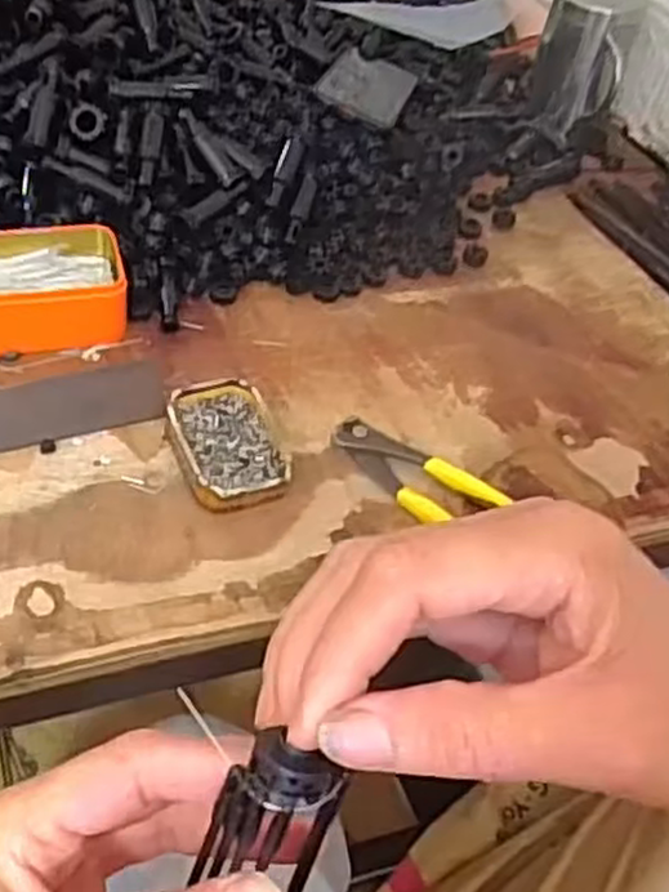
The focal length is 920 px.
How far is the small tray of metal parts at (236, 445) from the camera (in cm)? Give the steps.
Edges: (202, 382), (252, 505)
True size ≈ 8.1 cm
Size in the image = √((252 - 202)² + (505 - 382)²) = 133 px
Depth = focal length × true size / size in the image = 920 × 8.1 / 133 = 56.0 cm
